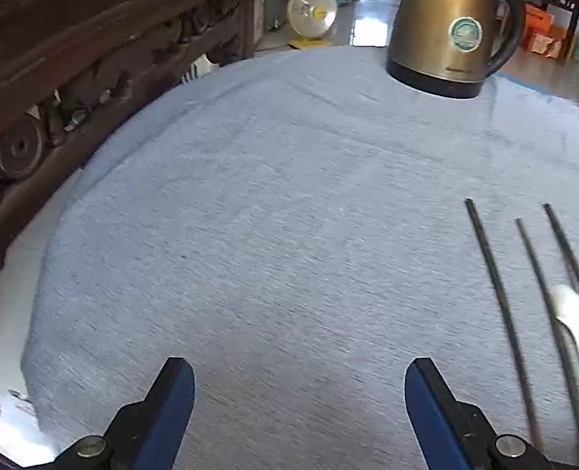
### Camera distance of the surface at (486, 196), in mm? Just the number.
364

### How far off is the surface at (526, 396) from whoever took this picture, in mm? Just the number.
215

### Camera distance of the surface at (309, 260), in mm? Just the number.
294

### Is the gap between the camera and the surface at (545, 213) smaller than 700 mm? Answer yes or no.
Yes.

